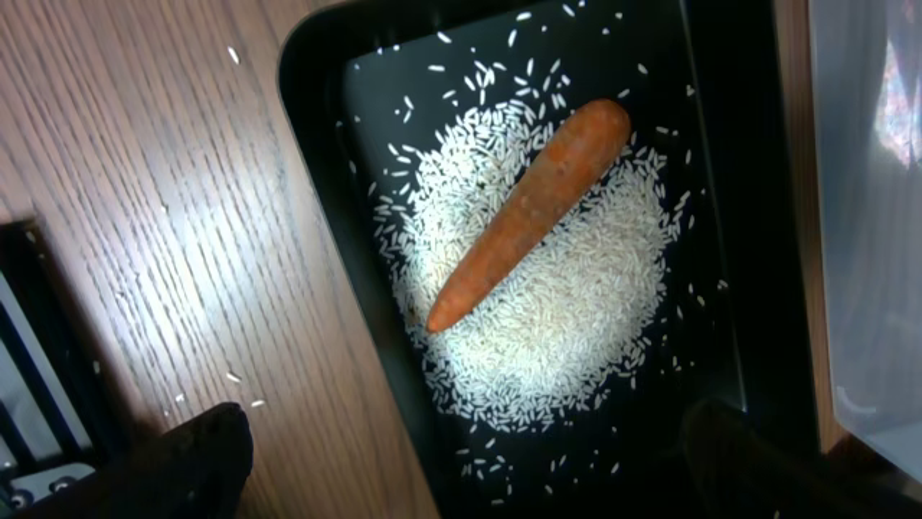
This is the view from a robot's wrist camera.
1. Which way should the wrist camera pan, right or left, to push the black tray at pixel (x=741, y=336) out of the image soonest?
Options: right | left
left
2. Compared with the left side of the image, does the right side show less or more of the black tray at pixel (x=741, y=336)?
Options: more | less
more
